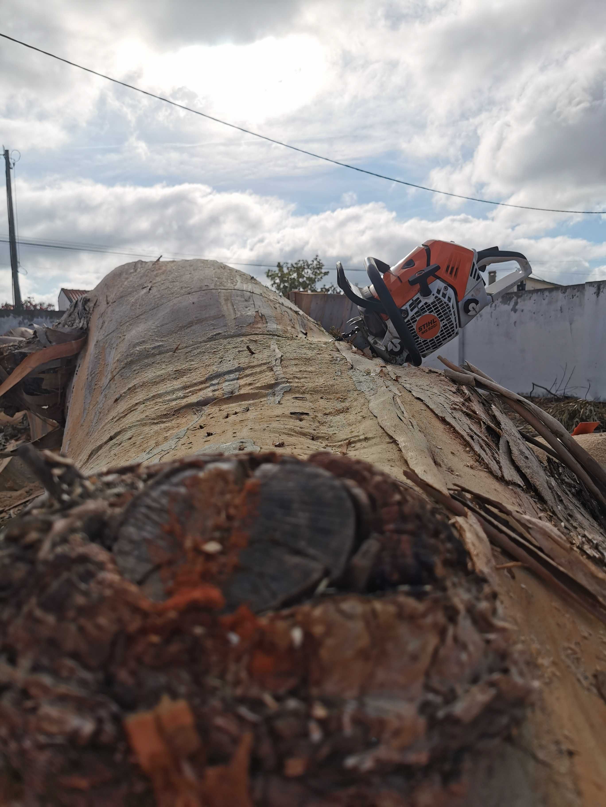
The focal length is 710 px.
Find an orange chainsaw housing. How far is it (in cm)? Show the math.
Pixel: (424, 298)
Edges: (345, 335), (523, 256)
Size in the image = √((523 − 345)² + (335 − 256)²) = 195 px
Physical size ≈ 43.0 cm
Distance = focal length × physical size / size in the image = 710 × 43.0 / 195 = 156.6 cm
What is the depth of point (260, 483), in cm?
64.1
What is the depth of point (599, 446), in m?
1.519
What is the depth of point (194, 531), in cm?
63.5
